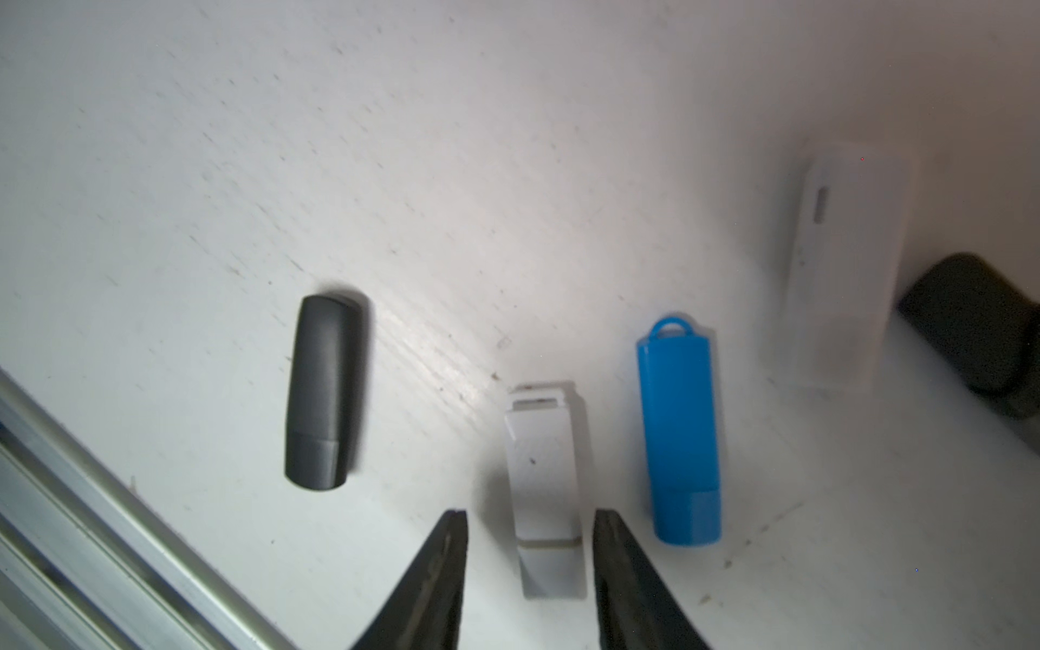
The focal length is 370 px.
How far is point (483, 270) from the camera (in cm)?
9.6
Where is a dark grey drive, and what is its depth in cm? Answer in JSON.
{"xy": [326, 391], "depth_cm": 9.8}
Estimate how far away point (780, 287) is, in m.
0.09
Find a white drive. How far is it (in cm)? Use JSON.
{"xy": [548, 489], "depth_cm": 9.7}
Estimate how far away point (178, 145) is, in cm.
10.1
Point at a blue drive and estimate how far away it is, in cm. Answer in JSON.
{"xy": [680, 433], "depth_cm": 9.0}
